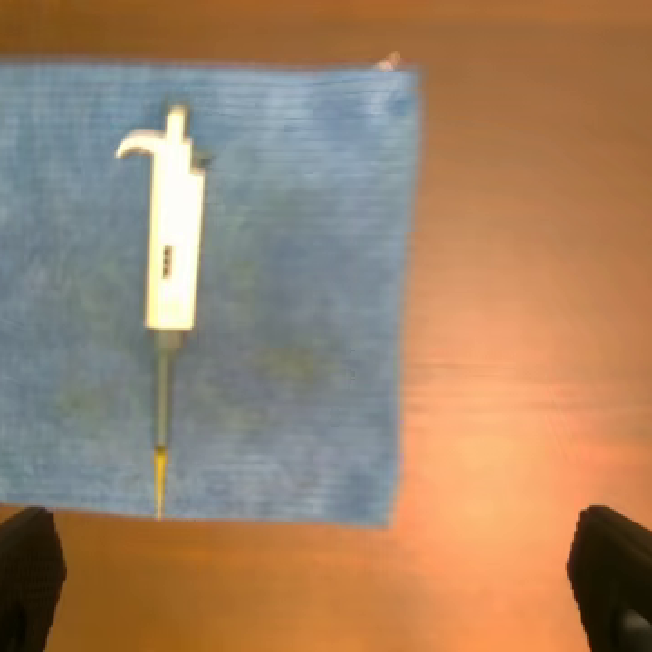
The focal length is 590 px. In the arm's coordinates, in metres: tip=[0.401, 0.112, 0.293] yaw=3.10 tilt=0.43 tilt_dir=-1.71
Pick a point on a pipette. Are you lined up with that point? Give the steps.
Pipette: pixel (171, 256)
Spot straight below the gripper: (310, 365)
Gap right in the image ≈ -0.089 m
Gap up in the image ≈ 0.070 m
Image right, in the arm's axes = (cos(yaw), sin(yaw)) = (cos(3.10), sin(3.10)) = (-0.999, 0.042)
Image up, in the arm's axes = (-sin(yaw), cos(yaw)) = (-0.042, -0.999)
Move = gap right · image right + gap up · image up = -0.089 · (-0.999, 0.042) + 0.070 · (-0.042, -0.999) = (0.086, -0.074) m
New position = tip + move = (0.401, 0.112) + (0.086, -0.074) = (0.487, 0.038) m
Length of the move = √(0.086² + (-0.074)²) = 0.113 m
Lined up (within 0.02 m)? 0.113 ≥ 0.02, so no
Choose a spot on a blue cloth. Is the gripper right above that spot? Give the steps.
Blue cloth: pixel (297, 272)
Spot straight below the gripper: (310, 365)
Gap right in the image ≈ -0.009 m
Gap up in the image ≈ 0.063 m
Image right, in the arm's axes = (cos(yaw), sin(yaw)) = (cos(3.10), sin(3.10)) = (-0.999, 0.042)
Image up, in the arm's axes = (-sin(yaw), cos(yaw)) = (-0.042, -0.999)
Move = gap right · image right + gap up · image up = -0.009 · (-0.999, 0.042) + 0.063 · (-0.042, -0.999) = (0.006, -0.063) m
New position = tip + move = (0.401, 0.112) + (0.006, -0.063) = (0.407, 0.049) m
Length of the move = √(0.006² + (-0.063)²) = 0.063 m
Lined up (within 0.02 m)? 0.063 ≥ 0.02, so no
